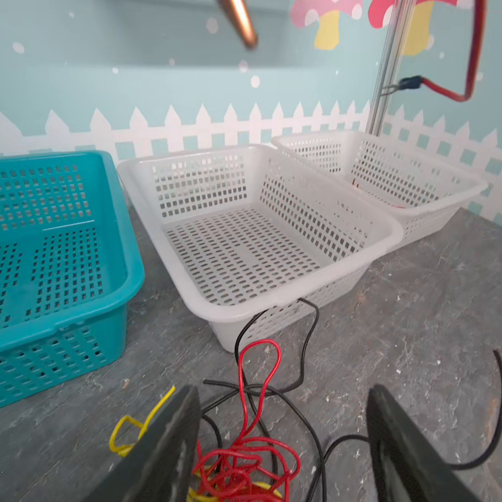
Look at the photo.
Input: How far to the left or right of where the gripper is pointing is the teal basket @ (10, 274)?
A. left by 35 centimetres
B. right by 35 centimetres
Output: A
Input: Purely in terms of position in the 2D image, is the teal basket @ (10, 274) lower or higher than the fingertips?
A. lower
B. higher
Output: B
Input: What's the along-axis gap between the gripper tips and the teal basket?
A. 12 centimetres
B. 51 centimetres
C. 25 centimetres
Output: C
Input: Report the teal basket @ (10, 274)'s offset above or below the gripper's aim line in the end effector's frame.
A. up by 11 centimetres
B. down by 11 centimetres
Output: B
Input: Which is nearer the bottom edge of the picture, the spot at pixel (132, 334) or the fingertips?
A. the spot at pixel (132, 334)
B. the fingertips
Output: B
